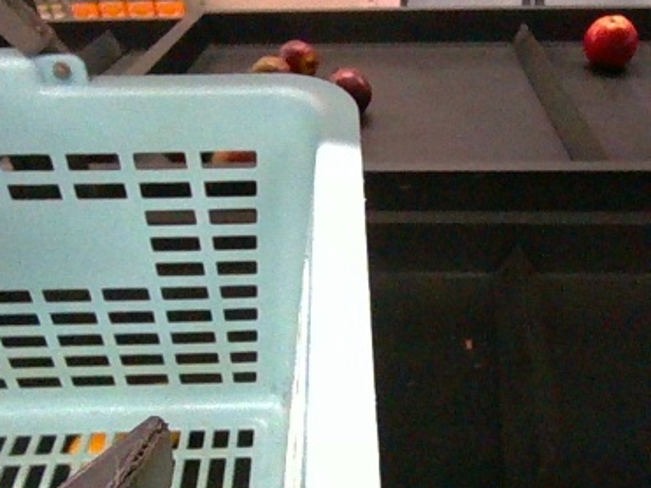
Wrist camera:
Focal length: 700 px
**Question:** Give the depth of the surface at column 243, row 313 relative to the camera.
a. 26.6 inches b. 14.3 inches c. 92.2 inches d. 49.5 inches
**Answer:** b

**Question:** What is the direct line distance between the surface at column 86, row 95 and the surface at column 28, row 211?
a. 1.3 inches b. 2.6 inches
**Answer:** b

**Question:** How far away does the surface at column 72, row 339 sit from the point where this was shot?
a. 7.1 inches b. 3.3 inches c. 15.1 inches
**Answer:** c

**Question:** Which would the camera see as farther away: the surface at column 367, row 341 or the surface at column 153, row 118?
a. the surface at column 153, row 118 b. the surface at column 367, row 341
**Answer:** a

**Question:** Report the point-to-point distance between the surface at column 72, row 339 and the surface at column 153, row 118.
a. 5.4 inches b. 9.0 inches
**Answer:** a

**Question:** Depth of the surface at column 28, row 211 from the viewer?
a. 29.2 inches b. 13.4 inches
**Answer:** b

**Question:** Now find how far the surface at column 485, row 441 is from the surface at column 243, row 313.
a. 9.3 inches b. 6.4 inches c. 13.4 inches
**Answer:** a

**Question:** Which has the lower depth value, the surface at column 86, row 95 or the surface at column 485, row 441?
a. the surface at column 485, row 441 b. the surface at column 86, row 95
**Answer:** b

